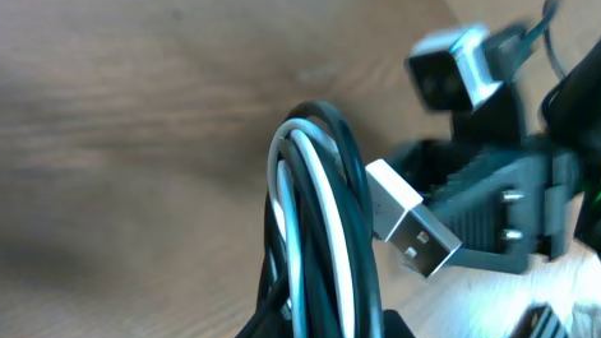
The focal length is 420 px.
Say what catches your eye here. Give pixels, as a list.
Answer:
- silver USB plug [414,223]
- cables [320,213]

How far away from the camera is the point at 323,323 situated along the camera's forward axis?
0.077 m

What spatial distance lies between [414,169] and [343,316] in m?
0.188

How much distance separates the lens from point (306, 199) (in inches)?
3.49

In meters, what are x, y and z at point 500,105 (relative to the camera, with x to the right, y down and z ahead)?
(0.117, -0.037, 0.233)

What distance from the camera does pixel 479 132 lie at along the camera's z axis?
0.247 m

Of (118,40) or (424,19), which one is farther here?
(424,19)

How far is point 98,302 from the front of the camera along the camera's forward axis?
29.6 cm

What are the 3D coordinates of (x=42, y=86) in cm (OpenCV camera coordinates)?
(-20.4, -6.6, 34.4)

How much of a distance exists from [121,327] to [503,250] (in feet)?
0.840

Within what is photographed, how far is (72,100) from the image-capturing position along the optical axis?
0.351 m

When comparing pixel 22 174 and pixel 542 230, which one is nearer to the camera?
pixel 542 230

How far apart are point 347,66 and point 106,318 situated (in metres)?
0.434

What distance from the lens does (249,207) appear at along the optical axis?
397mm

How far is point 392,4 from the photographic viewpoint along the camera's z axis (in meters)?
0.753

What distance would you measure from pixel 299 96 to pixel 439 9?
0.534 m

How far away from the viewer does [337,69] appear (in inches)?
22.45

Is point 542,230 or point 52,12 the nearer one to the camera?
point 542,230
